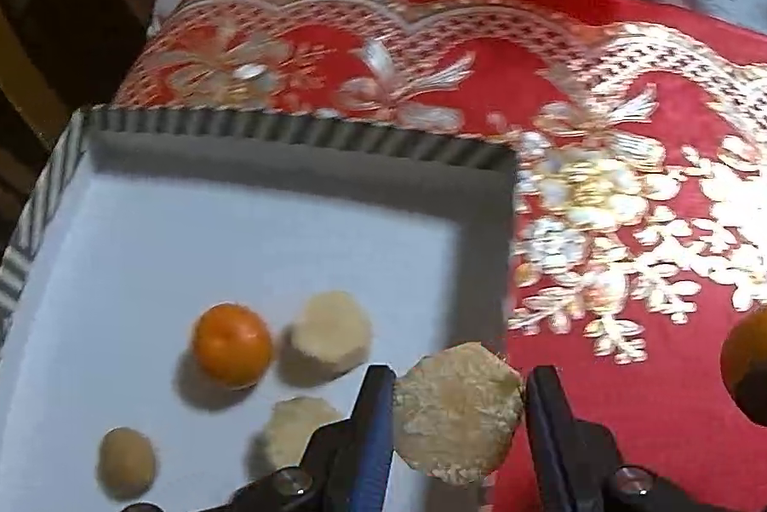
The z-distance from the camera to the pale peeled chunk at (460, 404) is 11.1 cm.
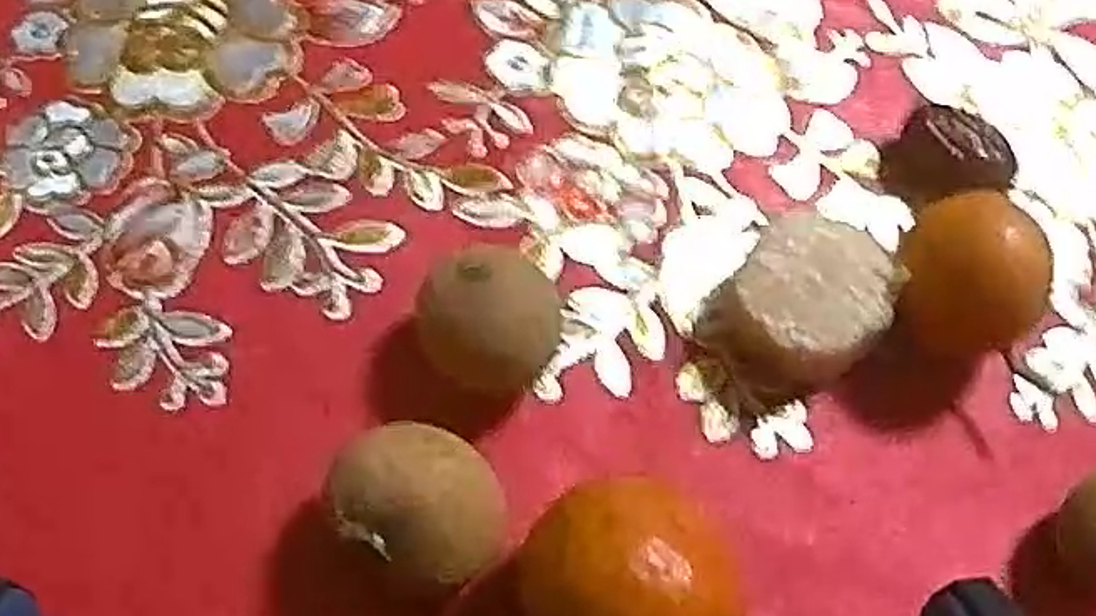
The z-distance from the camera to the orange at (627, 576) is 14.0 cm.
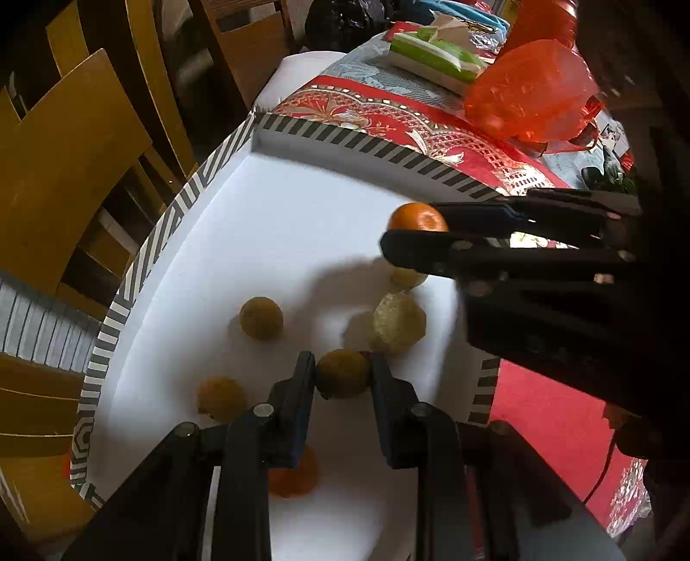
The z-distance from the camera to the small tan round fruit at (259, 314) is 14.0 cm.
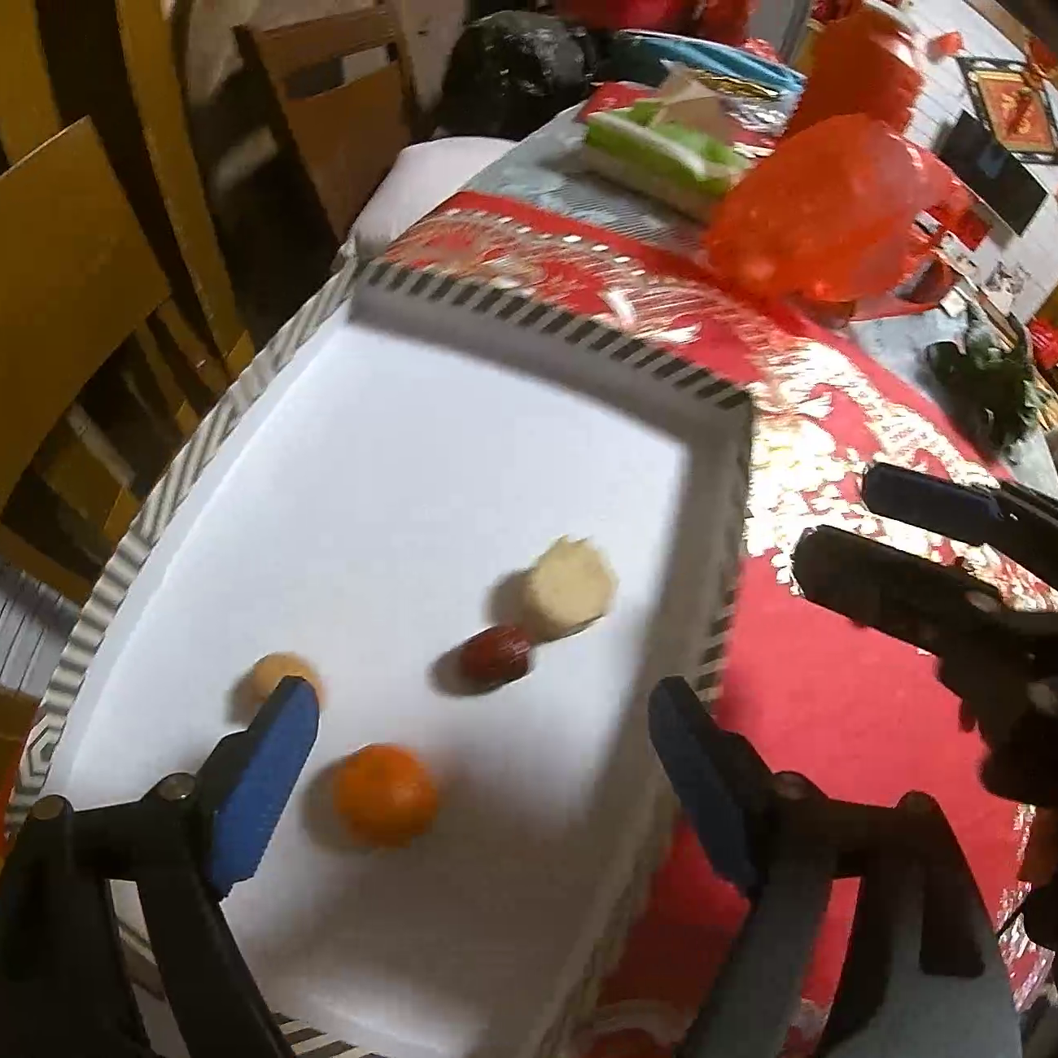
The z-distance from the camera to the red cloth at (839, 703) is 19.3 cm.
